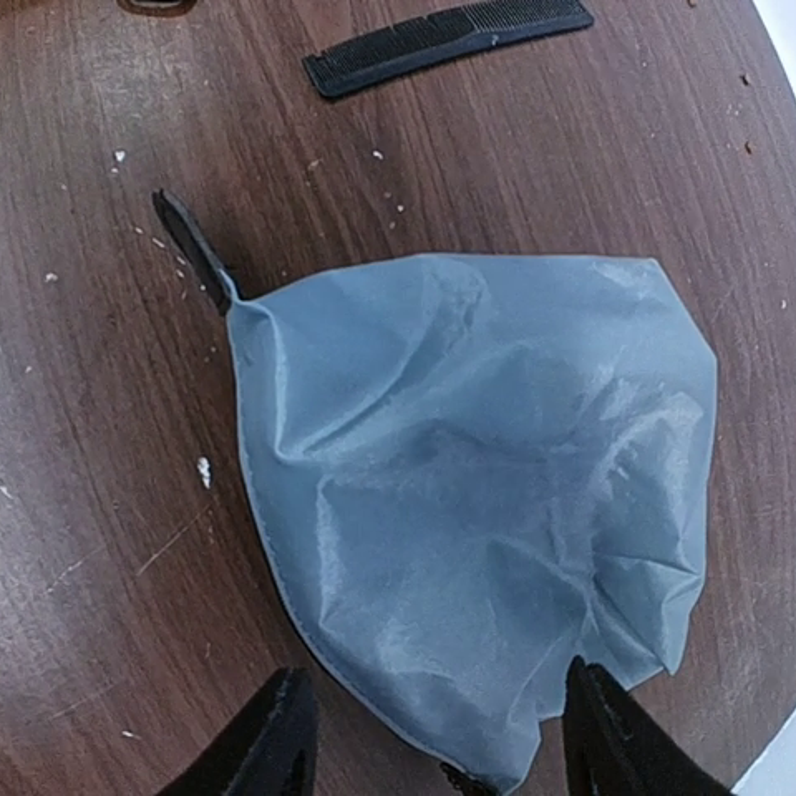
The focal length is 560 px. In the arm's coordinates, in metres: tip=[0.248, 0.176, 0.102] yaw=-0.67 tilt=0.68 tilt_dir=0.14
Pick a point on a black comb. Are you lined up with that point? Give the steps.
Black comb: at (448, 42)
Spot straight below the gripper: (357, 630)
Gap right in the picture ≈ 0.056 m
Gap up in the picture ≈ 0.209 m
Picture right, in the arm's axes = (cos(yaw), sin(yaw)) = (cos(-0.67), sin(-0.67)) = (0.784, -0.621)
Picture up, in the arm's axes = (-sin(yaw), cos(yaw)) = (0.621, 0.784)
Move = gap right * picture right + gap up * picture up = 0.056 * (0.784, -0.621) + 0.209 * (0.621, 0.784) = (0.174, 0.129) m
Target = tip + move = (0.248, 0.176) + (0.174, 0.129) = (0.422, 0.305) m
Distance to move = sqrt(0.174^2 + 0.129^2) = 0.217 m
Lined up (within 0.02 m)? 0.217 >= 0.02, so no
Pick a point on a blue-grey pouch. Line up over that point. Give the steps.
Blue-grey pouch: at (490, 481)
Spot straight below the gripper: (357, 630)
Gap right in the picture ≈ 0.028 m
Gap up in the picture ≈ 0.037 m
Picture right, in the arm's axes = (cos(yaw), sin(yaw)) = (cos(-0.67), sin(-0.67)) = (0.784, -0.621)
Picture up, in the arm's axes = (-sin(yaw), cos(yaw)) = (0.621, 0.784)
Move = gap right * picture right + gap up * picture up = 0.028 * (0.784, -0.621) + 0.037 * (0.621, 0.784) = (0.045, 0.012) m
Target = tip + move = (0.248, 0.176) + (0.045, 0.012) = (0.293, 0.188) m
Distance to move = sqrt(0.045^2 + 0.012^2) = 0.047 m
Already lined up (within 0.02 m)? 0.047 >= 0.02, so no
